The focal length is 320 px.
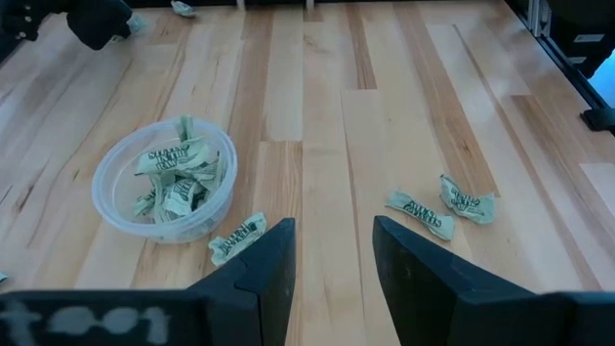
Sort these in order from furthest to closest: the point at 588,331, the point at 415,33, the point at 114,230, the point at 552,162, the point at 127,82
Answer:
1. the point at 415,33
2. the point at 127,82
3. the point at 552,162
4. the point at 114,230
5. the point at 588,331

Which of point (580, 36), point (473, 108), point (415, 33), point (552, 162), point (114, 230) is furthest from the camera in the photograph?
point (580, 36)

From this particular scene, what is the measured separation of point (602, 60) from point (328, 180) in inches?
25.94

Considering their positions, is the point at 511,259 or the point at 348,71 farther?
the point at 348,71

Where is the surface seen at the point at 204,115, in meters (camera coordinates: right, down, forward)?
(-0.114, -0.063, 0.351)

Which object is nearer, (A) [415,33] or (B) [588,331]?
(B) [588,331]

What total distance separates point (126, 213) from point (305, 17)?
38.4 centimetres

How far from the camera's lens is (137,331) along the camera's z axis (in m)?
0.04

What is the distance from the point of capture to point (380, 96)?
1.202 ft

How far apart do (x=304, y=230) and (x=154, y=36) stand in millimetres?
378

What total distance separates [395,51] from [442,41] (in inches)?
2.88

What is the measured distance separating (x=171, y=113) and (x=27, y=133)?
152 mm

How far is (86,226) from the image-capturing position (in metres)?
0.27

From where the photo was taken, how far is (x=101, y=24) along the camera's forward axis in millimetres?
354

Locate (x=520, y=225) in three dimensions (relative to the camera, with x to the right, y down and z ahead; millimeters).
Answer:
(180, 44, 263)

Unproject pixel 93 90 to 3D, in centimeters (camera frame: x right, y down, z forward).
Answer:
(-26.0, -10.0, 38.2)

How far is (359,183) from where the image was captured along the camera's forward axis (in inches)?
11.53

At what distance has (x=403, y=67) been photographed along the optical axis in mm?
401

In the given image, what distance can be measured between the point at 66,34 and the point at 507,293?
605 millimetres

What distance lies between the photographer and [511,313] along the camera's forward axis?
45 mm

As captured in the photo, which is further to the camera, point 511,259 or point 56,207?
point 56,207

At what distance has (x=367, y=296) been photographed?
231mm

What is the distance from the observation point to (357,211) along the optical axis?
10.81 inches
